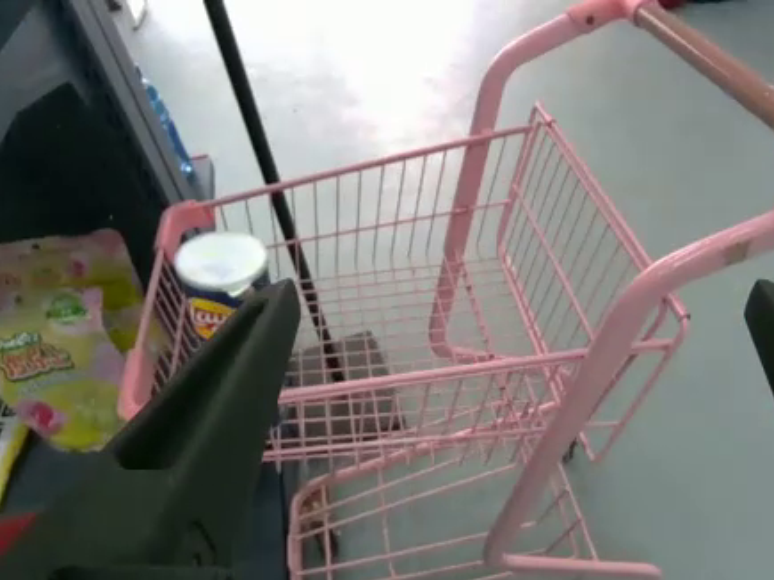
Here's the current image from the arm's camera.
For my lab report, what is the width of the lid at column 221, row 258 (meters)? Roughly is fine. Number only.
=> 0.07
Work out how far the lid at column 221, row 258 is from the camera's viewpoint. Give it in meters. Roughly is fine. Number only.
=> 0.45
